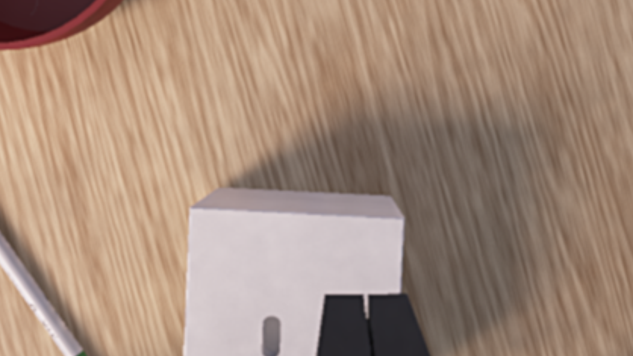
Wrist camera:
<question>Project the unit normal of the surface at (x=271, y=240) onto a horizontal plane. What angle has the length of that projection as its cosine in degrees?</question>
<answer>approx. 90°</answer>
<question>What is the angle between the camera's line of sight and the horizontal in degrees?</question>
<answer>approx. 84°</answer>
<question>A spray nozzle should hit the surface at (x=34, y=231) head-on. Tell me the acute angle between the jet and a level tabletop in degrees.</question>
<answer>approx. 90°</answer>
